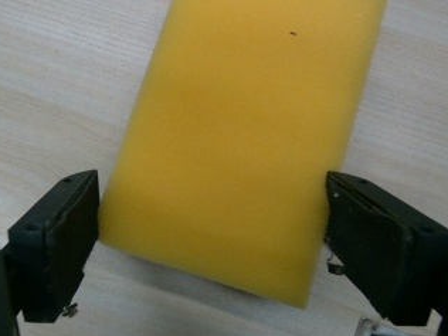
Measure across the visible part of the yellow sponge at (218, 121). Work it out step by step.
Actual size ≈ 6.7 cm
Edge pixels: (137, 100), (343, 154)
Size in the image = √((343 - 137)² + (154 - 100)²) = 213 px
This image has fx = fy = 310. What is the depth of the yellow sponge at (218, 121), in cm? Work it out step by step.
Depth = focal length · actual size / size in the image = 310 · 6.7 / 213 = 9.8 cm
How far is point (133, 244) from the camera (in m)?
0.093
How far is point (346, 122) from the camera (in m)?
0.095
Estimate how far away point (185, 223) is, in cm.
9.3
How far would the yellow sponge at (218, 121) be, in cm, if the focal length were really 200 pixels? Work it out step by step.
Depth = focal length · actual size / size in the image = 200 · 6.7 / 213 = 6.3 cm
